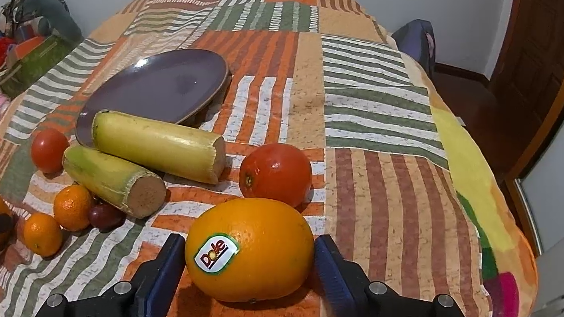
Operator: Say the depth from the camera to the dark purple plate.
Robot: Approximately 275mm
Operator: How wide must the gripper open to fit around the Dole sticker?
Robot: Approximately 13mm
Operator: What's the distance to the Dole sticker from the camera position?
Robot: Approximately 94mm
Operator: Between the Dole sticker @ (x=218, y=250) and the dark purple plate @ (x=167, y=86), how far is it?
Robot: Approximately 244mm
